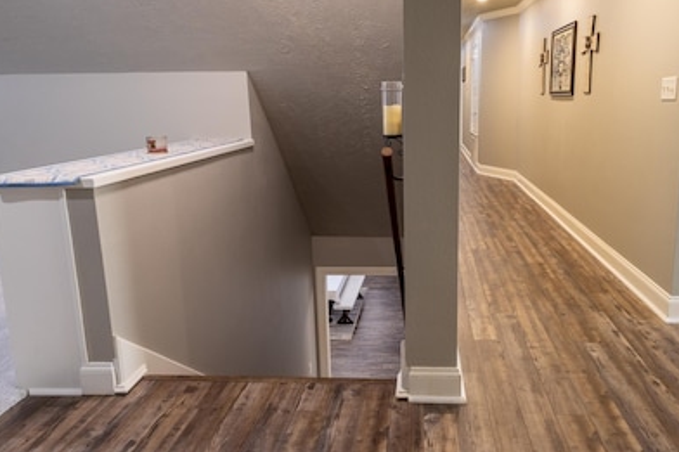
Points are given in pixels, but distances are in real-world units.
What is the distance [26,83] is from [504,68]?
16.6 feet

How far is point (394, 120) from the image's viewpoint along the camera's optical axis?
204cm

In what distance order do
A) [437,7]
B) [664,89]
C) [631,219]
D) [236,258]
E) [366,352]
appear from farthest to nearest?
[366,352] > [236,258] > [631,219] > [664,89] > [437,7]

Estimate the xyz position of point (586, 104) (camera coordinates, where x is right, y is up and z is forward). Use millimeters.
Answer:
(1905, 934, 3358)

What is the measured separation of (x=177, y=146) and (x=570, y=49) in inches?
122

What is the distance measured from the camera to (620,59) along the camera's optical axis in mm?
2734

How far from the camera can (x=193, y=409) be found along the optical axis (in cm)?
198

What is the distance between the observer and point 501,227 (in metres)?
4.17

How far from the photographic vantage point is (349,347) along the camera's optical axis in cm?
744

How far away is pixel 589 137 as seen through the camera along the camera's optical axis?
10.9 ft

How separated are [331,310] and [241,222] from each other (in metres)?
4.98

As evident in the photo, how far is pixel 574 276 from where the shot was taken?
3.01m

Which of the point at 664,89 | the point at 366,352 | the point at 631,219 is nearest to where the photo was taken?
the point at 664,89

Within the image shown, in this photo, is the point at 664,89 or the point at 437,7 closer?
the point at 437,7

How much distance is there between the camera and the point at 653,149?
7.91 ft

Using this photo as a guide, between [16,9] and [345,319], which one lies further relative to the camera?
[345,319]

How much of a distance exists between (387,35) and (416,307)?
1.82m

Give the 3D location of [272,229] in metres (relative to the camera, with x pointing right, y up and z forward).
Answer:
(-0.52, -0.01, 4.04)

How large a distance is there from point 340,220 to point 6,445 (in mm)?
3378

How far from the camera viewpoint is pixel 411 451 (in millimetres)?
1641

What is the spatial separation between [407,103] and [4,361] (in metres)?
2.16

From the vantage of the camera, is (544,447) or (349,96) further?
(349,96)

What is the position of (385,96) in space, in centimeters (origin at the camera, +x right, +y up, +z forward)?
(21, 58, 206)
